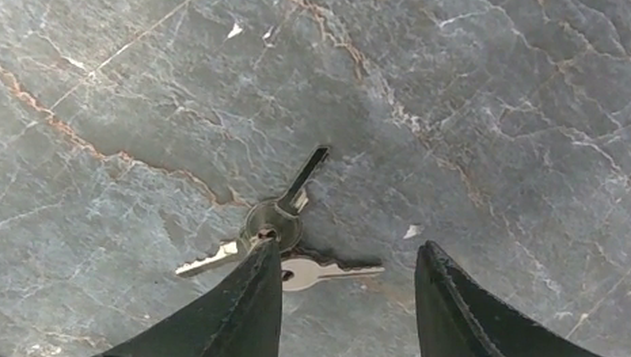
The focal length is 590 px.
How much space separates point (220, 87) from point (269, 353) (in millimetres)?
61

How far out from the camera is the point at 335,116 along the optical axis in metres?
0.14

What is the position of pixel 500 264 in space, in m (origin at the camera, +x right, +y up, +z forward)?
(0.056, -0.026, 0.172)

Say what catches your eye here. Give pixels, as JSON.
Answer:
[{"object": "ring", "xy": [278, 231]}]

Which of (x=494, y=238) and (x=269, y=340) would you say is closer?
(x=269, y=340)

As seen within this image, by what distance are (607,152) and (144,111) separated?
123 mm

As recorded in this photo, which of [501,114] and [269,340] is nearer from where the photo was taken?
[269,340]

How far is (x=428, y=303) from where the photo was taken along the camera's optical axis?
0.12 metres

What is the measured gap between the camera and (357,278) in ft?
0.56

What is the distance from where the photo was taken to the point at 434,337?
104mm

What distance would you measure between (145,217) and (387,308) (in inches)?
2.95

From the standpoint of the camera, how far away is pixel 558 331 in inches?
7.45

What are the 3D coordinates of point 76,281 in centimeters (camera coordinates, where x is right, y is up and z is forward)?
(-6.3, -2.7, 15.9)

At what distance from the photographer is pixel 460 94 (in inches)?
5.72

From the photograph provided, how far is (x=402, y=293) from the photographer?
0.571 ft

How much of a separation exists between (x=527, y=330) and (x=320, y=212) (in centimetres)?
7.8

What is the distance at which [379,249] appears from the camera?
16.5cm

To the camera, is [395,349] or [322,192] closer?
[322,192]
